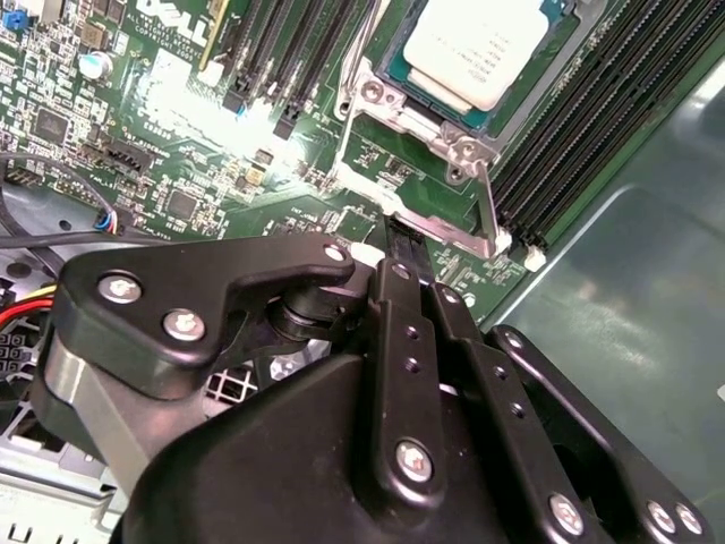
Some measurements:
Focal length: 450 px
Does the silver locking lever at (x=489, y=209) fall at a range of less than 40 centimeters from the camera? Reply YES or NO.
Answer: YES
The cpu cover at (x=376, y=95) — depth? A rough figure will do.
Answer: 18 centimeters
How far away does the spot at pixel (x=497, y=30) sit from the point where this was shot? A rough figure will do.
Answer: 16 centimeters
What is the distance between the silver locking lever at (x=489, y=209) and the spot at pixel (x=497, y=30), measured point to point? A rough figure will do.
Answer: 7 centimeters
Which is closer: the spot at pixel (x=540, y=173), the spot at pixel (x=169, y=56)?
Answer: the spot at pixel (x=169, y=56)
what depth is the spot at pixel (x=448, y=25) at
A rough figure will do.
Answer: 16 centimeters
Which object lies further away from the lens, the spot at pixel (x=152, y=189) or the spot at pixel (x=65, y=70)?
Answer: the spot at pixel (x=152, y=189)
